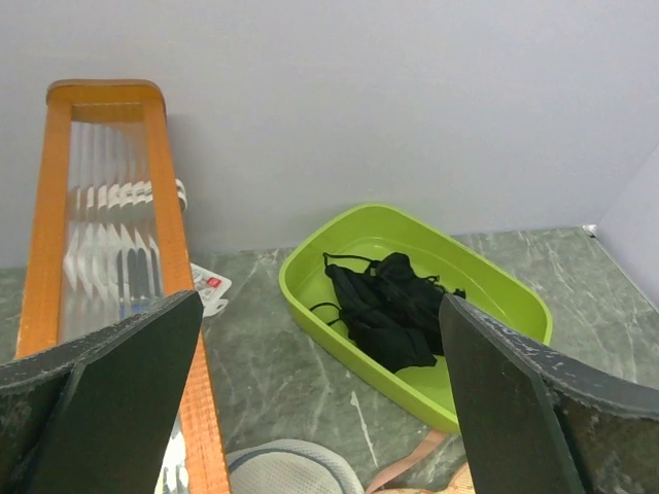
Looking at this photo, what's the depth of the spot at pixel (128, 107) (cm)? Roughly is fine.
46 centimetres
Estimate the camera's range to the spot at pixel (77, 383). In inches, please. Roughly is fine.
3 inches
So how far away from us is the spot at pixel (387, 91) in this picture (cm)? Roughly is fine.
60 centimetres
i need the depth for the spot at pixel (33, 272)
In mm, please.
304 millimetres
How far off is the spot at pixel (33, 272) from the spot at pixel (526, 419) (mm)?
327 millimetres
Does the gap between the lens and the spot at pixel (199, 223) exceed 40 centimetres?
Yes
